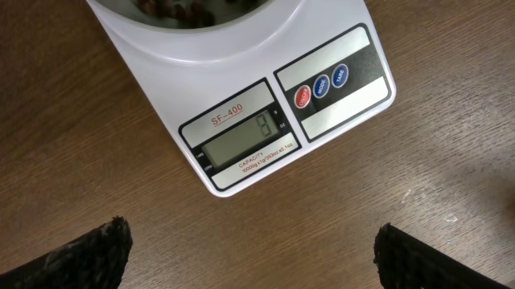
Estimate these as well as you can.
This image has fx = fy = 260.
1. what move in the camera's directions, left/right, up/down and forward/back, gets the white scale seen at [261, 83] to where the display seen at [258, 128] is? In inches, please.
left by 0.1 / down by 1.1 / forward by 0.3
2. Is the measured width of the display below 2 inches? True or false?
True
